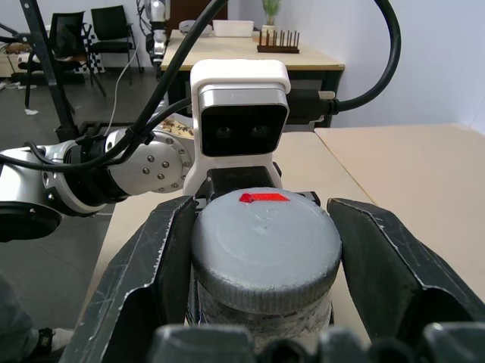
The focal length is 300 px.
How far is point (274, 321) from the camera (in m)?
0.078
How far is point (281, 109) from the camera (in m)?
0.138
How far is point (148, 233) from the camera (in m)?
0.071
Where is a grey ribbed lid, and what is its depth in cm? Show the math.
Location: (267, 256)
Endpoints: (192, 251), (340, 251)
Apparent size = 340 - 192 = 148 px
Actual size ≈ 4.2 cm
Distance from the camera = focal length × actual size / apparent size = 300 × 4.2 / 148 = 8.5 cm
